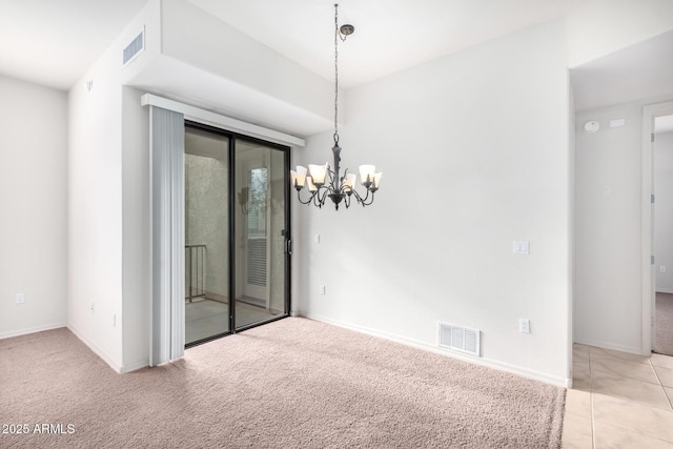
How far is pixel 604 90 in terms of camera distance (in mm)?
3070

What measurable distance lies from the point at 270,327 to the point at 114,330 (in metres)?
1.67

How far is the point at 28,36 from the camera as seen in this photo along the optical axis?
286 cm

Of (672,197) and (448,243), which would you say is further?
(672,197)

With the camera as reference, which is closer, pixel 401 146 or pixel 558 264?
pixel 558 264

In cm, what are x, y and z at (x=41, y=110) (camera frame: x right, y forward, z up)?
(-349, 390, 134)

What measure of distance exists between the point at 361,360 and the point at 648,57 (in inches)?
132

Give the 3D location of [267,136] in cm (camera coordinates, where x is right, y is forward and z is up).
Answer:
(-84, 401, 107)

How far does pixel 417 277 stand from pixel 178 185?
2.56 meters

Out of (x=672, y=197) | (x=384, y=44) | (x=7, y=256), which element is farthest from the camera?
(x=672, y=197)

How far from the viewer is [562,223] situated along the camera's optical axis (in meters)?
2.69

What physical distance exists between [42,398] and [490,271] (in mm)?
3743

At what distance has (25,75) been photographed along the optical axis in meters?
3.63

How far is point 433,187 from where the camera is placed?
11.1 feet

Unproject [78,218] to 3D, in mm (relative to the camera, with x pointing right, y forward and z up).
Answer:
(-2940, 3756, 72)

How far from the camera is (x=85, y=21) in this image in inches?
106

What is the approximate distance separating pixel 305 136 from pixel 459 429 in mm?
3697

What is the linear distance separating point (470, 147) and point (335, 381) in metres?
2.45

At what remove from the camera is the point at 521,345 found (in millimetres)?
2879

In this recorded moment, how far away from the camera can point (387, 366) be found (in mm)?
3041

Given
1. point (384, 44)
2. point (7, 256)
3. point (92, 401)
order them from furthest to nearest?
point (7, 256)
point (384, 44)
point (92, 401)

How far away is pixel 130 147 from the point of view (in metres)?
2.93

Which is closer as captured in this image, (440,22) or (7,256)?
(440,22)
